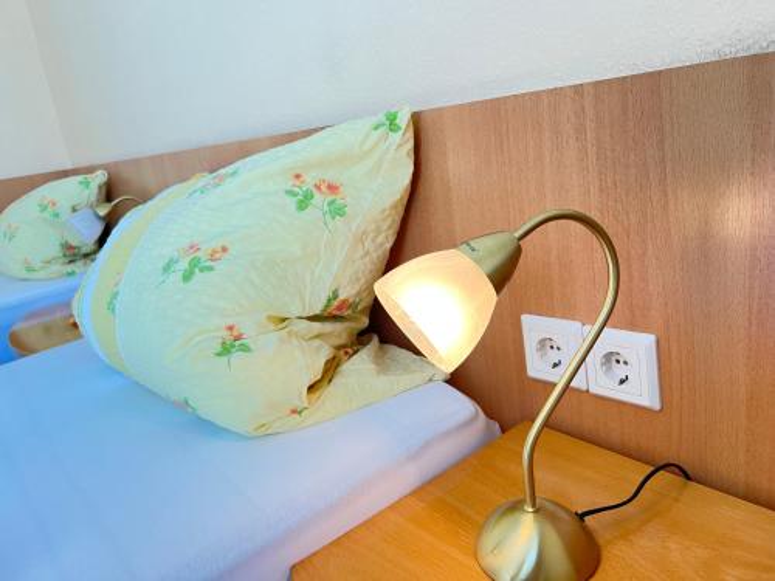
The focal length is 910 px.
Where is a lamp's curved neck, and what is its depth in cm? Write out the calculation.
Location: (583, 346)
Opposite edges: (533, 510), (589, 219)
Span in pixels = √((589 - 533)² + (510 - 219)²) = 296 px
True span ≈ 28.0 cm
Depth = focal length · true span / span in pixels = 910 · 28.0 / 296 = 86.1 cm
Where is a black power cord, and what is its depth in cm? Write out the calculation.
Location: (637, 490)
Opposite edges: (580, 518), (681, 465)
Span in pixels = √((681 - 580)² + (518 - 465)²) = 114 px
True span ≈ 12.0 cm
Depth = focal length · true span / span in pixels = 910 · 12.0 / 114 = 95.8 cm
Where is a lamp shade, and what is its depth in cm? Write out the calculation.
Location: (439, 304)
Opposite edges: (403, 264), (475, 344)
Span in pixels = √((475 - 403)² + (344 - 264)²) = 108 px
True span ≈ 9.5 cm
Depth = focal length · true span / span in pixels = 910 · 9.5 / 108 = 80.0 cm
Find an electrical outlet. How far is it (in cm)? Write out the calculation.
Location: (625, 367)
Opposite edges: (589, 326), (659, 408)
Span in pixels = √((659 - 589)² + (408 - 326)²) = 108 px
True span ≈ 12.5 cm
Depth = focal length · true span / span in pixels = 910 · 12.5 / 108 = 105.3 cm
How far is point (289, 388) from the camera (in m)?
1.149
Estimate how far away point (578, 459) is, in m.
1.083
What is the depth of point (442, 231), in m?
1.242
